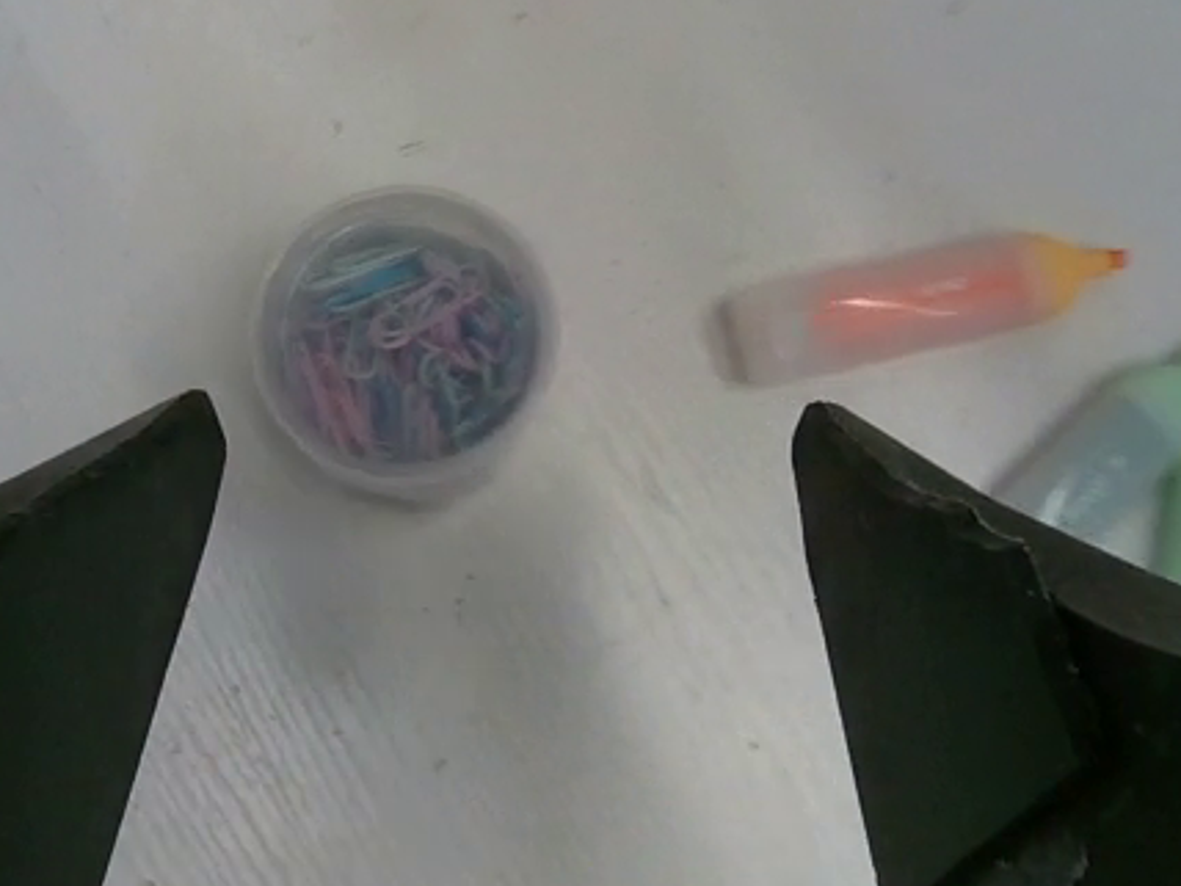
- camera range to the orange pastel stick: 259 mm.
